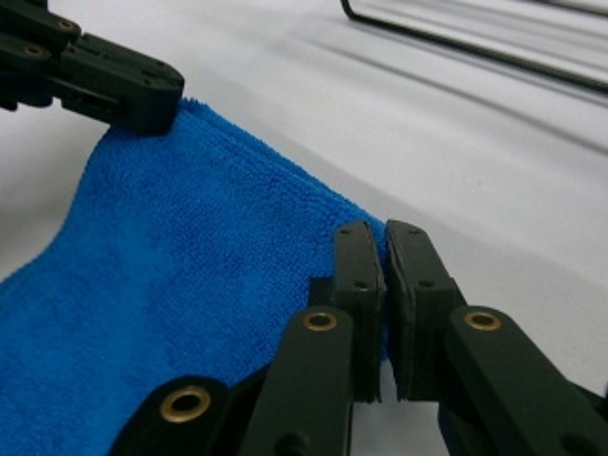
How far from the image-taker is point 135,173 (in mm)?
171

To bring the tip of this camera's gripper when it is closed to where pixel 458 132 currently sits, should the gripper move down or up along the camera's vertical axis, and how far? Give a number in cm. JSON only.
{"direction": "up", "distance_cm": 4.7}

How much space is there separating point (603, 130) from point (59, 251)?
0.222 metres

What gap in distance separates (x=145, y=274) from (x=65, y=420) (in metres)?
0.052

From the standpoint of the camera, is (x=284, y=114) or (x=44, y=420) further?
(x=284, y=114)

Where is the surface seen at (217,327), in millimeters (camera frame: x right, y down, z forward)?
(-27, 31, 132)

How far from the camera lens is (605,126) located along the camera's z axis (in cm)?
14.6

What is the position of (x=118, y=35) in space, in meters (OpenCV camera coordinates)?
(-0.138, -0.145, 0.323)

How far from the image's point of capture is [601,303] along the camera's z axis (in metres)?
0.117

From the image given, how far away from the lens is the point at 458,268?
0.453ft

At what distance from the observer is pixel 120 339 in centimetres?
14.6

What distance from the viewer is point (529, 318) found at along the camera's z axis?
0.122 m

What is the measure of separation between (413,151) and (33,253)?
0.629 ft

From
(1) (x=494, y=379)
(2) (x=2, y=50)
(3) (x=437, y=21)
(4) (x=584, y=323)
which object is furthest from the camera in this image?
(3) (x=437, y=21)

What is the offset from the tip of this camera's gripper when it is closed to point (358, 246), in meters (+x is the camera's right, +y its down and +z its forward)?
(-0.007, -0.002, -0.019)

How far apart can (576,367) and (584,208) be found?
2.17 inches

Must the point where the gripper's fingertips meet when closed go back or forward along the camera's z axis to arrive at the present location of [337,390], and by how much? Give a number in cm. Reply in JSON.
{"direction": "back", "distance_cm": 5.8}

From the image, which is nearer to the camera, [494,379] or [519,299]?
[494,379]

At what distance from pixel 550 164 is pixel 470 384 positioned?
0.397 feet

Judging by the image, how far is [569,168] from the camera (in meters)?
0.143

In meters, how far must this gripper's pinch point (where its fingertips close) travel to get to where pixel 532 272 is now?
0.059

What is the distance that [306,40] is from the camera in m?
0.238

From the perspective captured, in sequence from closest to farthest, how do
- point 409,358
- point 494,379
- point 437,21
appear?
1. point 494,379
2. point 409,358
3. point 437,21

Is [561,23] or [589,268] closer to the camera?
[589,268]

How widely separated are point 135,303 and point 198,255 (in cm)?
2.8

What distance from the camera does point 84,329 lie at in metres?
0.156

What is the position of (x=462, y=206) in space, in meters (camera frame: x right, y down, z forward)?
(0.060, -0.008, 0.150)
